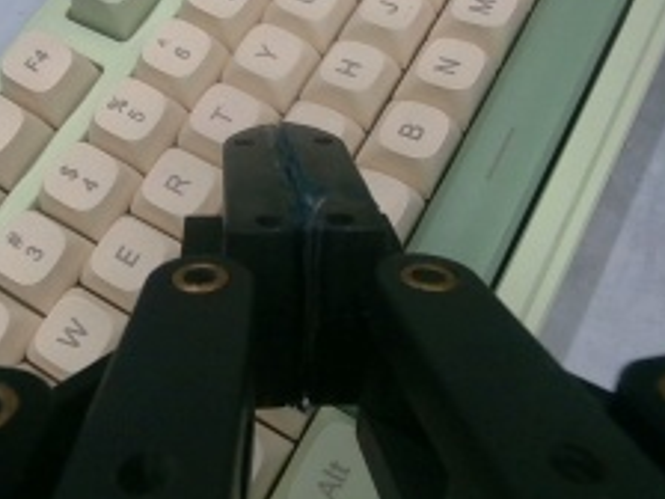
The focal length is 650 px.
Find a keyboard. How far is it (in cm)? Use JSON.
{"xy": [426, 10], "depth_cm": 15.0}
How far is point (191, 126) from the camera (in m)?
0.142
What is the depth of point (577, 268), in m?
0.147
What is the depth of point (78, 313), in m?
0.128
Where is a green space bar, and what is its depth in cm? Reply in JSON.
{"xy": [476, 209], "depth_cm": 12.7}
